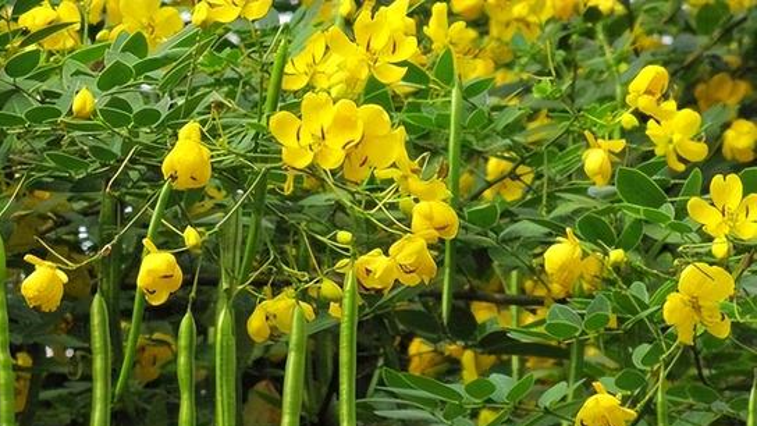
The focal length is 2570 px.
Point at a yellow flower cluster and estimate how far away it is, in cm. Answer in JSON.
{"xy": [665, 119], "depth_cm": 113.2}
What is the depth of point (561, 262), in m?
1.044
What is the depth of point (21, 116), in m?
0.989
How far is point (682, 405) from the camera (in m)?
1.109
